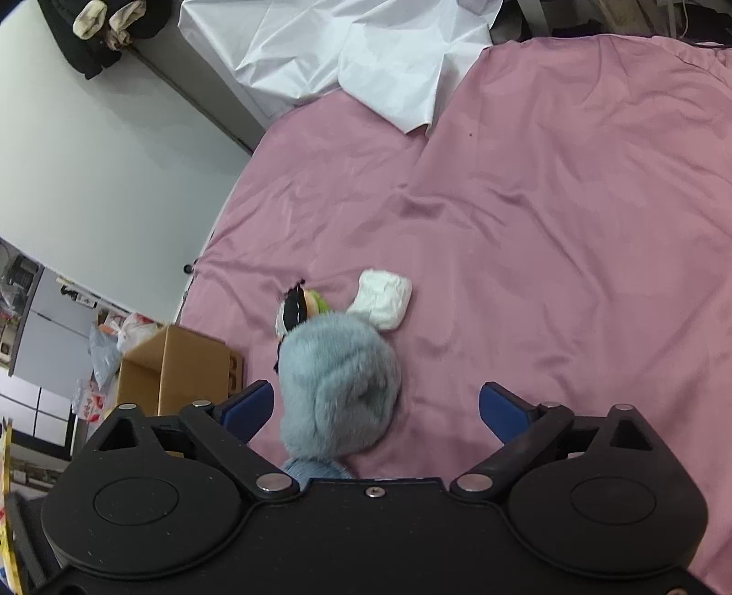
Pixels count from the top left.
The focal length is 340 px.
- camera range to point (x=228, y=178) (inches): 54.6
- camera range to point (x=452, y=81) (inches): 12.1
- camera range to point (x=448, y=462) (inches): 7.2
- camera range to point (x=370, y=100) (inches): 14.6
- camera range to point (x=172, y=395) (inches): 9.6
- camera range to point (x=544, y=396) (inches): 6.5
